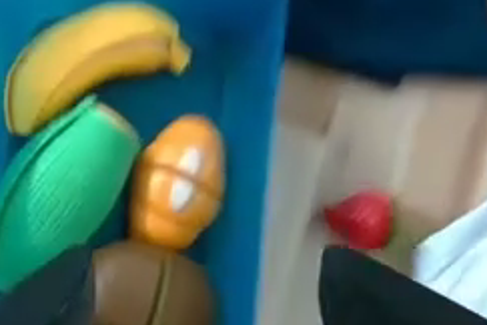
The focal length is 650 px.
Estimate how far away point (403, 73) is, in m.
0.360
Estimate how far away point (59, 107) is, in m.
0.308
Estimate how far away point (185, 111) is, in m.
0.341
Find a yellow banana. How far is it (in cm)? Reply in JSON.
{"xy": [93, 57], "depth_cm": 30.9}
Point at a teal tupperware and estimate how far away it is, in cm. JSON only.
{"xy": [173, 43], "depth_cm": 33.0}
